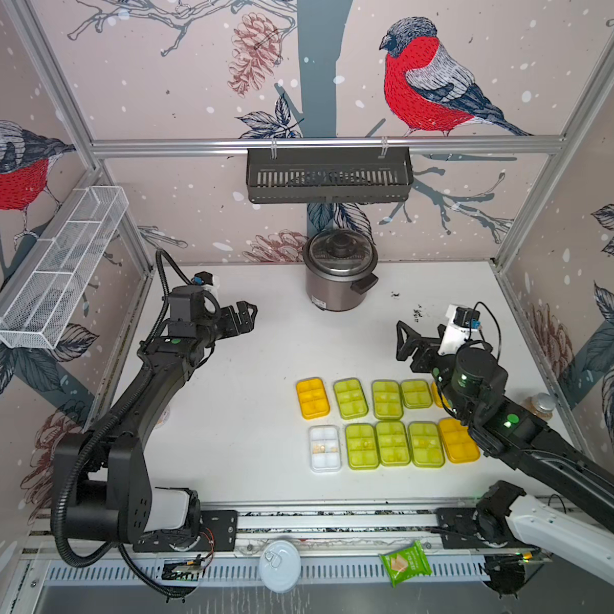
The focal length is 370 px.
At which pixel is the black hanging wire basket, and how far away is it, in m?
(274, 175), 0.958 m
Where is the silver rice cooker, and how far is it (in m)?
(340, 263), 0.977 m
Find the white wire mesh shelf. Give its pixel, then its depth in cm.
(38, 314), 71.5 cm
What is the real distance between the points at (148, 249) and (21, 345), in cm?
62.6
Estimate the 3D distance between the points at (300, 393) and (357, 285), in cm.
31.8
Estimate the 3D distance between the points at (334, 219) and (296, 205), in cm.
12.9
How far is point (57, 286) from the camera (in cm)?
76.4
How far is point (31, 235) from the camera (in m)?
0.78
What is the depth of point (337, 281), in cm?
98.6
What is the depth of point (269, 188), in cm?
94.6
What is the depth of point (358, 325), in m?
1.09
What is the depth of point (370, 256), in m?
1.01
